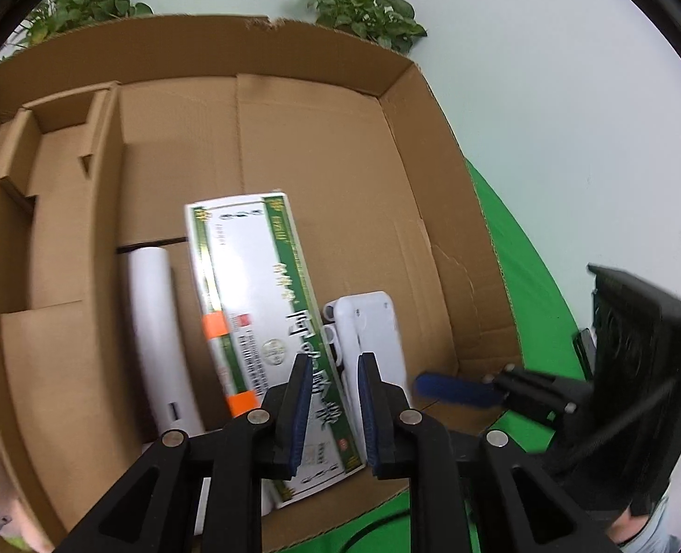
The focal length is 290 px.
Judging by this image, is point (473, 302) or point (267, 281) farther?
point (473, 302)

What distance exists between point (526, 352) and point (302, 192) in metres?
0.381

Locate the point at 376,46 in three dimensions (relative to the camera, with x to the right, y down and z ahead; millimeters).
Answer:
(40, -251, 236)

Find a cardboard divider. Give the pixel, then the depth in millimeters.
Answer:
(98, 206), 112 millimeters

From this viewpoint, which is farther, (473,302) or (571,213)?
(571,213)

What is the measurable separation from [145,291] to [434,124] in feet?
0.954

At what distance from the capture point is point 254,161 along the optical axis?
221mm

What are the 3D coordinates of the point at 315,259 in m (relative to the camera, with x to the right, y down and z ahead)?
(-0.020, -0.013, 0.226)

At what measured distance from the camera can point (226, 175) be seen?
207 millimetres

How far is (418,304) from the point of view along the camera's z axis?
266mm

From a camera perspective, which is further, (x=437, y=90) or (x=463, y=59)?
(x=437, y=90)

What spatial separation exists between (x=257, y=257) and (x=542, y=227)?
64.9 cm

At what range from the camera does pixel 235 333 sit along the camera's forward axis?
0.149 m

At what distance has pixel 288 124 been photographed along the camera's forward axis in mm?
246

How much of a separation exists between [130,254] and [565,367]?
62.7 centimetres

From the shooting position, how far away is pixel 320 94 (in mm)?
273

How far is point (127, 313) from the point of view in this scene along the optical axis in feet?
0.468

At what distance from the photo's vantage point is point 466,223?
0.805 ft
